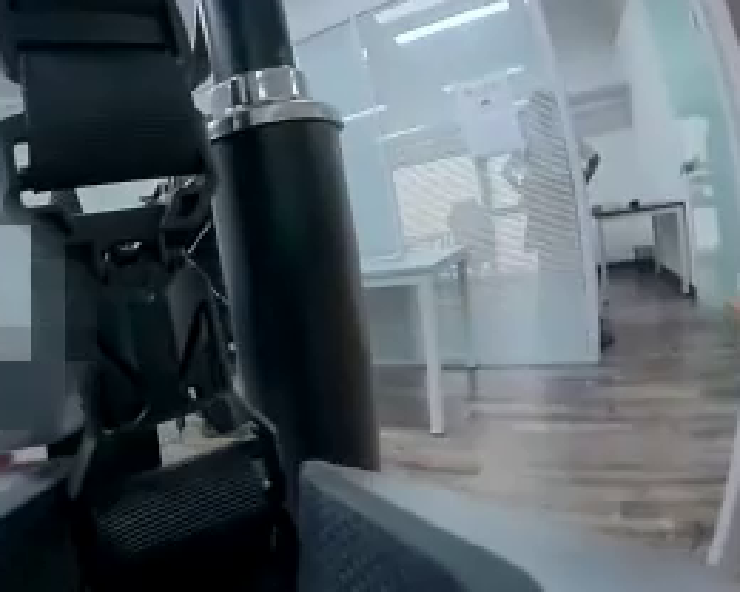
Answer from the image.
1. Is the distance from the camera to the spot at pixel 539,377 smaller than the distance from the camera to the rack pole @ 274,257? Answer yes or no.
No.
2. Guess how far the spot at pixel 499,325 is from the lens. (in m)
2.82 m.
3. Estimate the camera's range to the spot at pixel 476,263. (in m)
2.81 m.
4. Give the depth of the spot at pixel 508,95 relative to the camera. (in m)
2.53 m.
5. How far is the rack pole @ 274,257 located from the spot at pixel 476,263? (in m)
2.77 m.
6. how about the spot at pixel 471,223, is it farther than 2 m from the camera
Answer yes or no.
Yes.
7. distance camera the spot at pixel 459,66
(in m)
2.58 m.
